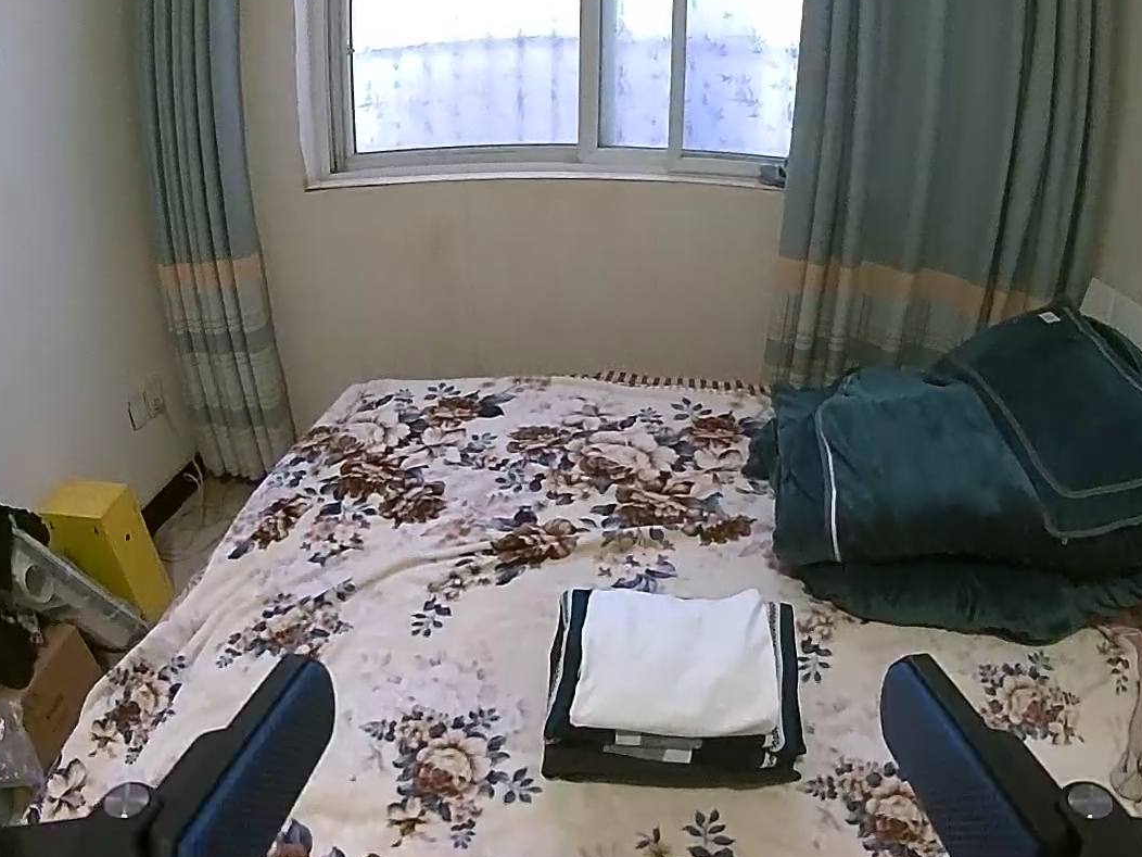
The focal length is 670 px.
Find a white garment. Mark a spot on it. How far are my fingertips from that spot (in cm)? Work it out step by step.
Where the fingertips would meet: pixel (599, 635), depth ≈ 13.1 cm
White garment: pixel (680, 667), depth ≈ 73.9 cm
Forward = object depth − fingertip depth = 73.9 − 13.1 = 60.8 cm
Right of the fingertips ≈ 9.2 cm
Down from the fingertips ≈ 20.2 cm
Total distance = √(forward² + right² + down²) = √(60.8² + 9.2² + 20.2²) = 64.7 cm
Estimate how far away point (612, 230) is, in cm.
172.6
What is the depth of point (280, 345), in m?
2.037
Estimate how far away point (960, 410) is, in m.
1.081
